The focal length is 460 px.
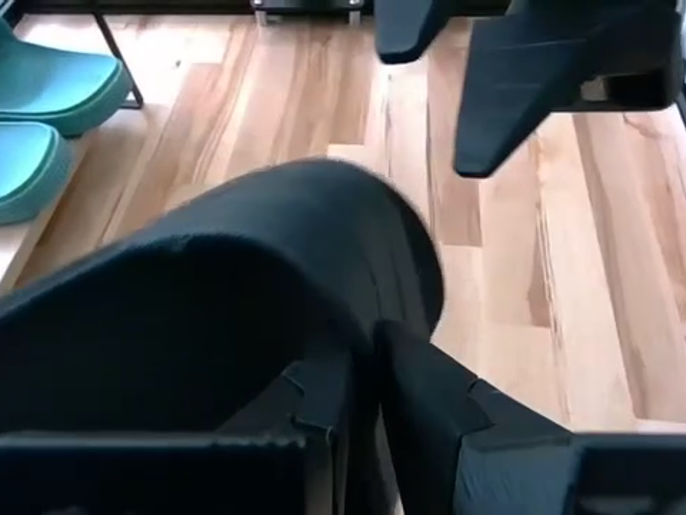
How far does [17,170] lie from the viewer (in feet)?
1.079

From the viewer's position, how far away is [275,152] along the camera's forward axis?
1.448 ft

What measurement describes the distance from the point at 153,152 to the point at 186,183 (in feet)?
0.192

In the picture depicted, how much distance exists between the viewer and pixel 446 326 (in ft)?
1.120

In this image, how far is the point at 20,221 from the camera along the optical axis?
1.124 feet

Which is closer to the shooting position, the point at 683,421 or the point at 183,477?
the point at 183,477

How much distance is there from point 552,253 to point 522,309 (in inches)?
2.29

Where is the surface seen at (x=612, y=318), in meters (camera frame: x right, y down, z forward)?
(0.196, 0.044, 0.340)

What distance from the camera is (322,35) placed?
53.5 cm

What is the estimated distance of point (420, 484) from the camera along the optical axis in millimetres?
72

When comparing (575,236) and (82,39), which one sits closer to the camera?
(575,236)

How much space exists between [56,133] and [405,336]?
36.3 centimetres

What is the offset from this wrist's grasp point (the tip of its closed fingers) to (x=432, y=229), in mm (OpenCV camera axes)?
(67, -43, 278)

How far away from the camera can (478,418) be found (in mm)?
63

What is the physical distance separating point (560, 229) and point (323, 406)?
0.369m

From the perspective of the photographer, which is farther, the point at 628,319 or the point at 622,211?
the point at 622,211

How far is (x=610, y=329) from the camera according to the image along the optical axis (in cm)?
33.5

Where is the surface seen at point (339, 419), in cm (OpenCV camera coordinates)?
(-0.1, 2.2, 6.3)

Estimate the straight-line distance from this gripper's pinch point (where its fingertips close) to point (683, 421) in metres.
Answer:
0.298

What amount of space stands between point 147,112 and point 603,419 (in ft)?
1.603

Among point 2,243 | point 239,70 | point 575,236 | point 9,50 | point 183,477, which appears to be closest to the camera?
point 183,477

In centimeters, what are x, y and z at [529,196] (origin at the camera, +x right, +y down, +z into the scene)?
(16.0, -5.2, 40.2)

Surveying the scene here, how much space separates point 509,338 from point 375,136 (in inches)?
8.89

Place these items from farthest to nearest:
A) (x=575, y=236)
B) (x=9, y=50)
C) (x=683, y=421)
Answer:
(x=9, y=50)
(x=575, y=236)
(x=683, y=421)

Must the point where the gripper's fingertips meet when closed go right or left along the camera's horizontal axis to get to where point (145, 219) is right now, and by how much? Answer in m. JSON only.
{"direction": "left", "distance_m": 0.182}

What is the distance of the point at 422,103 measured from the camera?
0.470 metres

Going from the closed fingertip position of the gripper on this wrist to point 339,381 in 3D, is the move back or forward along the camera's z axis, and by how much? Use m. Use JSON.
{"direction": "back", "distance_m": 0.036}
